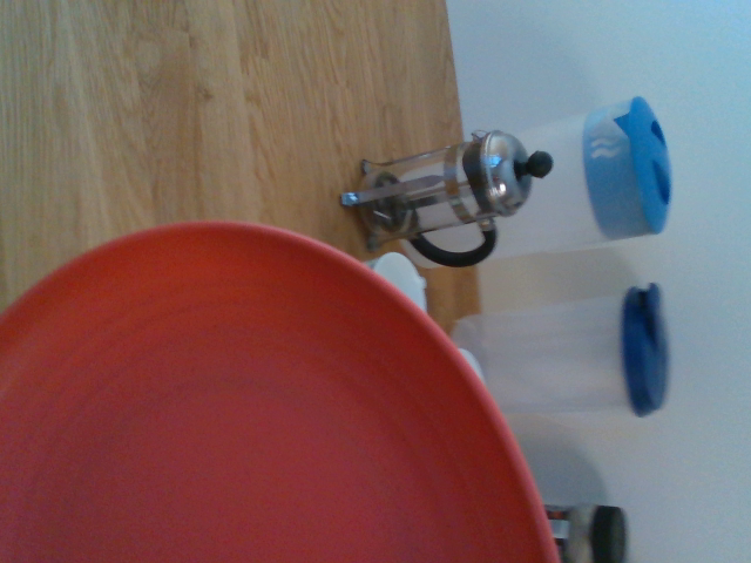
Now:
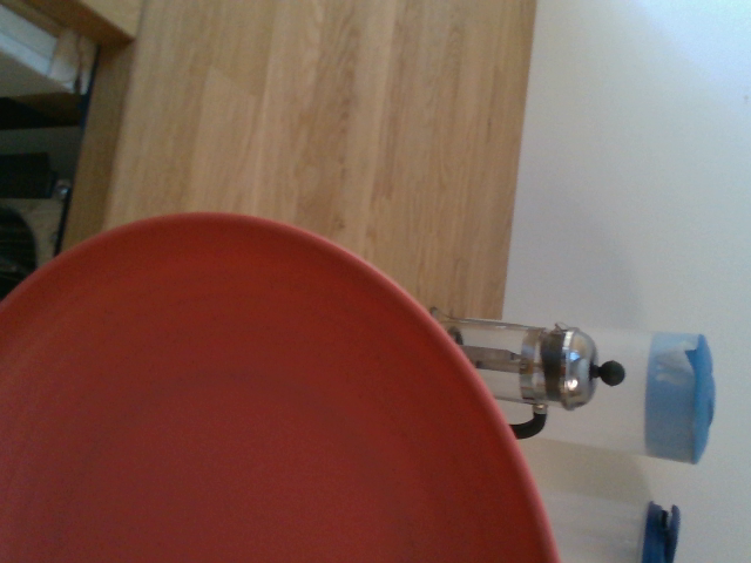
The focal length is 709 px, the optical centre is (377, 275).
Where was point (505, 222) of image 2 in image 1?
[440, 57]
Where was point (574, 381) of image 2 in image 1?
[501, 186]
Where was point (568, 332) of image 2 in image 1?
[486, 138]
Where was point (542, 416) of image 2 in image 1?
[492, 233]
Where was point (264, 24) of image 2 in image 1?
out of view
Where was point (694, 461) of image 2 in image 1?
[654, 230]
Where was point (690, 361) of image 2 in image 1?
[621, 127]
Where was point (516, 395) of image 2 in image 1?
[453, 219]
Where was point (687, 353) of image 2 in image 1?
[616, 120]
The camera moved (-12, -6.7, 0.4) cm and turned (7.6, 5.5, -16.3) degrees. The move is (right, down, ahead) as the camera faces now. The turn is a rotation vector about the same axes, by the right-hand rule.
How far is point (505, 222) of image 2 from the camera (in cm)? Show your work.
Match in image 1: (440, 57)
Lens distortion: small
Corrected for the turn = (440, 57) rotated by (-7.6, -5.5, 16.3) degrees = (415, 172)
Disparity in x = 415 - 505 = -90 px
Pixels from centre = 415 - 377 = 38 px
Depth = (focal length * move right - pixels from centre * move ahead) / disparity = (709 * (-12) - 38 * 0.4) / (-90) = (-8508 - 15.2) / (-90) = -8523.2 / (-90) = 94.7 cm
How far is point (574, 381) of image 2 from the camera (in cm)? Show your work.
Match in image 1: (501, 186)
Lens distortion: small
Corrected for the turn = (501, 186) rotated by (-7.6, -5.5, 16.3) degrees = (439, 308)
Disparity in x = 439 - 574 = -135 px
Pixels from centre = 439 - 377 = 62 px
Depth = (focal length * move right - pixels from centre * move ahead) / disparity = (709 * (-12) - 62 * 0.4) / (-135) = (-8508 - 24.8) / (-135) = -8532.8 / (-135) = 63.2 cm
